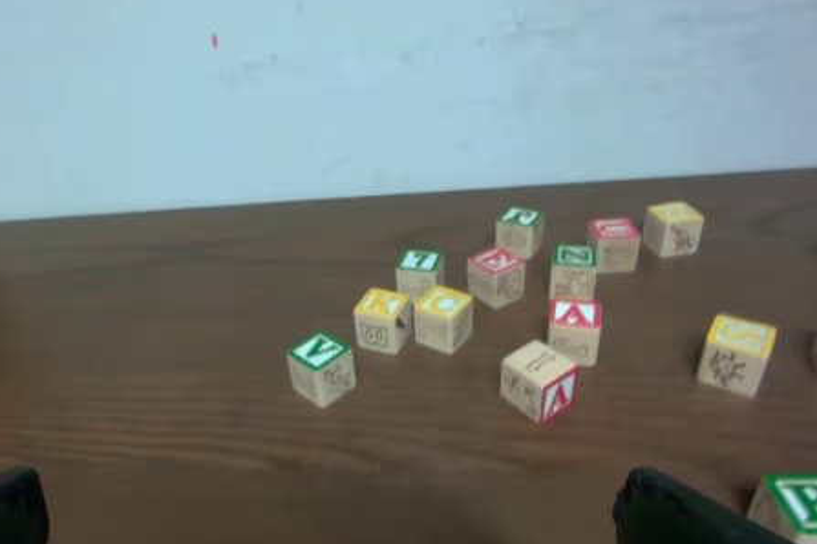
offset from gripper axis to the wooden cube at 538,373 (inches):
right: 5; down: 4
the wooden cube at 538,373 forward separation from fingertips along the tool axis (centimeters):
20
